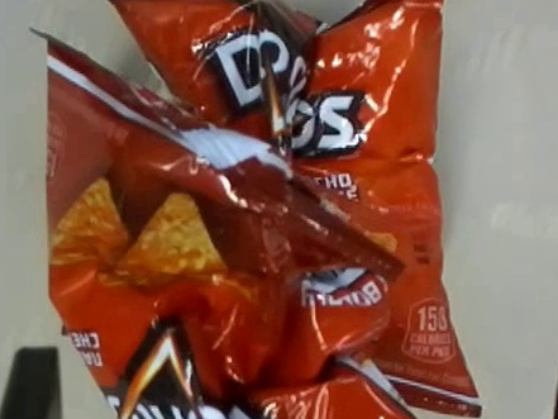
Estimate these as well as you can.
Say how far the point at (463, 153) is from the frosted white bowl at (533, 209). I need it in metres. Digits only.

0.034

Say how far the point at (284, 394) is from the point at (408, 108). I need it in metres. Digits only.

0.111

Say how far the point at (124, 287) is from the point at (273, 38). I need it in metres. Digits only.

0.099

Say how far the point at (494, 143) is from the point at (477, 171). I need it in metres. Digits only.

0.012

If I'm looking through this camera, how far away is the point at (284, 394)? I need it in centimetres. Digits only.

24.3

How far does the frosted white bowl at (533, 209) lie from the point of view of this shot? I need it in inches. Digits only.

13.6

